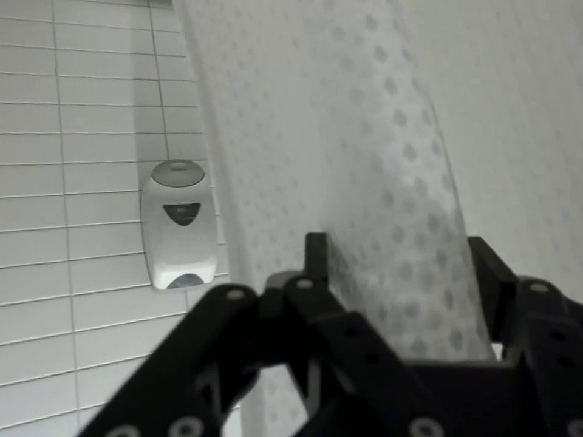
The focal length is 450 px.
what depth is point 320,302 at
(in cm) 11.5 centimetres.
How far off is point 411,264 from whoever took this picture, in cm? 14.1 centimetres.
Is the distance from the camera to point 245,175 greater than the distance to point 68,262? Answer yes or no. No.
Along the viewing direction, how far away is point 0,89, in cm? 101.9 centimetres.
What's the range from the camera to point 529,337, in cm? 9.4 centimetres.
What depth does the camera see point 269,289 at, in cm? 13.0 centimetres.
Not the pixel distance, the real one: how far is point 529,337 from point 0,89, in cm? 119.6 centimetres.
